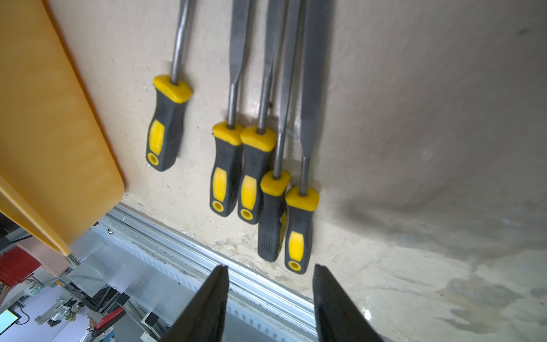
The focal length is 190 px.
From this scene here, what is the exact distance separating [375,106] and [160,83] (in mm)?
96

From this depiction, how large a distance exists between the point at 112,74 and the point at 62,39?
0.039 metres

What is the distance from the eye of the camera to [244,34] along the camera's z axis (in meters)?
0.072

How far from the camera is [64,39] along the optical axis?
121 mm

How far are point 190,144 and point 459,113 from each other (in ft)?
0.426

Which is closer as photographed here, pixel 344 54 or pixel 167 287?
pixel 344 54

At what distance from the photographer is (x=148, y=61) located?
10.3cm

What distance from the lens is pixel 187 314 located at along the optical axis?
0.065 m

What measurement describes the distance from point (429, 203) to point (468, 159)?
0.073 ft

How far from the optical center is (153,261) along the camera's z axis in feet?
0.935

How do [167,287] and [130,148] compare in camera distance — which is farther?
[167,287]

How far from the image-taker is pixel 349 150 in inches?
3.30

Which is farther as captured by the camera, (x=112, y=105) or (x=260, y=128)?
(x=112, y=105)

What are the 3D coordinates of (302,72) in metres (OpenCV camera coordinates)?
(0.012, -0.035, 0.075)

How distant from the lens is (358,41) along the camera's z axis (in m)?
0.063

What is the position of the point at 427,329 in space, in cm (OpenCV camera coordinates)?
(10.3, 9.7, 12.5)

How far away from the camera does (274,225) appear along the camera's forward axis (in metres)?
0.106

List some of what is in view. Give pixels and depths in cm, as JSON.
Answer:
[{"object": "loose files", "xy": [251, 174], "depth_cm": 9.9}]
